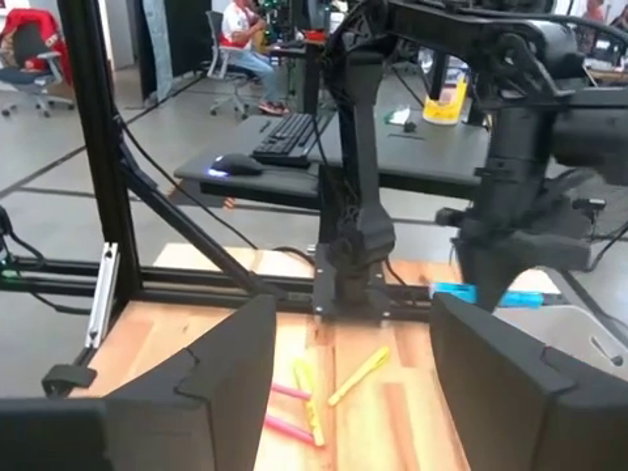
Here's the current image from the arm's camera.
**Question:** For this image, is the camera closer to pixel (449,122) or not, when compared with pixel (395,296)? Return a boolean.
**Answer:** False

**Question:** How big is the depth gap between pixel (194,296) and pixel (435,25), in inches? Just the number.
**Answer:** 10.2

**Question:** Pixel (84,24) is how far from the camera, in inches? Just the number.
**Answer:** 19.6

**Question:** From the camera, how far is pixel (156,45), in inches? Just the number.
**Answer:** 193.8

